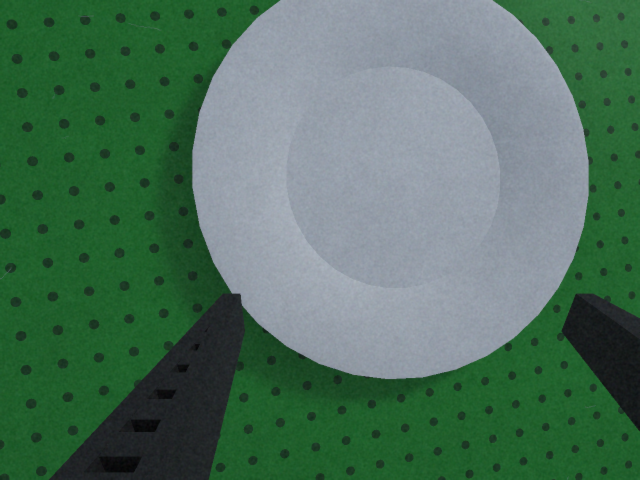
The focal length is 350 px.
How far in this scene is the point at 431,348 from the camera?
0.638 feet

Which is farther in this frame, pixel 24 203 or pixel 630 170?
pixel 630 170

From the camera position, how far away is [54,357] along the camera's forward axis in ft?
0.60

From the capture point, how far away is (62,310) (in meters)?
0.18

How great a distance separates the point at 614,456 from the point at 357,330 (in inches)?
7.58

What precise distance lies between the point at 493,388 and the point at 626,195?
0.15m

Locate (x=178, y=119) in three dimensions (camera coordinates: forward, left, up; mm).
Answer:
(191, 78, 66)

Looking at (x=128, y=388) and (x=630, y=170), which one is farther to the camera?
(x=630, y=170)

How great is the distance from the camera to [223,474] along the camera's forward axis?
7.63 inches

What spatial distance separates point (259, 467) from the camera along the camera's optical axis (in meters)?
0.20

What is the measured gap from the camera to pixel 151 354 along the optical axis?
18.9cm

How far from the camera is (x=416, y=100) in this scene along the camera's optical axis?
0.20m

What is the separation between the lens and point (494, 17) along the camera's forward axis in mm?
198

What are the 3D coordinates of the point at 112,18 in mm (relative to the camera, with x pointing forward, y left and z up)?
(187, 111, 119)

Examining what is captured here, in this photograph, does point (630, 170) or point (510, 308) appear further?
point (630, 170)

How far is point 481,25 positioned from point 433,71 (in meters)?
0.04

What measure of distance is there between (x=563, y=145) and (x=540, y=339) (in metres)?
0.12
